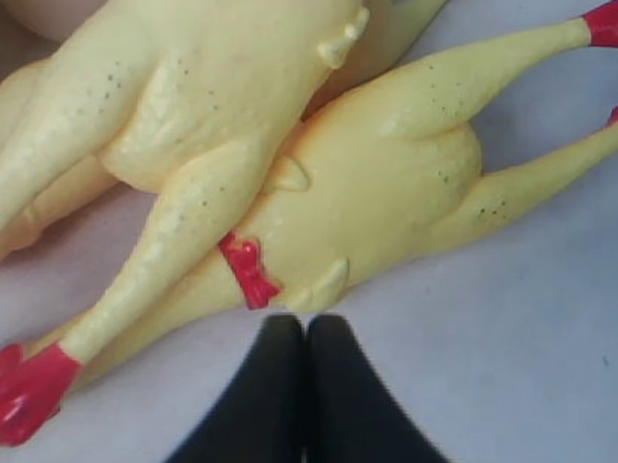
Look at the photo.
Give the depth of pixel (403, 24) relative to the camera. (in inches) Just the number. 15.6
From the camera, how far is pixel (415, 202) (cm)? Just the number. 30.7
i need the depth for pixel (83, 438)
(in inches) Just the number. 12.4
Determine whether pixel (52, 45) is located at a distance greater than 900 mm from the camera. no
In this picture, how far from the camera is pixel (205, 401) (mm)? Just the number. 327
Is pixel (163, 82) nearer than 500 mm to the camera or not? yes
